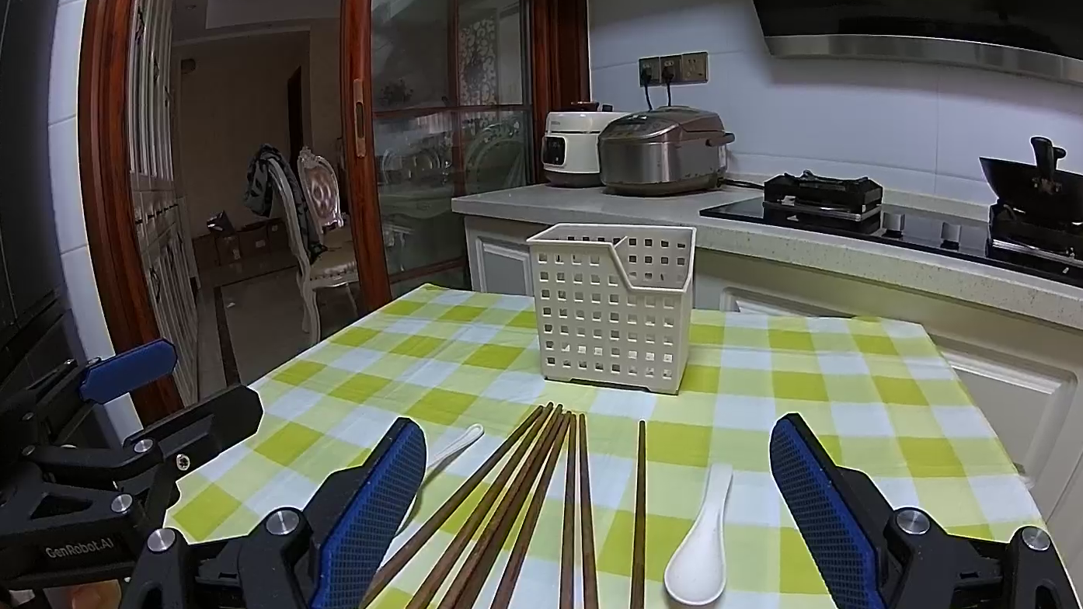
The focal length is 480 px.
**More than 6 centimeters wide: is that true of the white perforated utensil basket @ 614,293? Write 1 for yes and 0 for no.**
1

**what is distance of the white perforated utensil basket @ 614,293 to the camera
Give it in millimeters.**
435 millimeters

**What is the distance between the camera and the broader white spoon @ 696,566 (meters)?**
0.244 meters

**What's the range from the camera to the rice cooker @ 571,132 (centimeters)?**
130.2 centimeters

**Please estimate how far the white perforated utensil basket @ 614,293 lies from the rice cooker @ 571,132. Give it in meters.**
0.986 meters

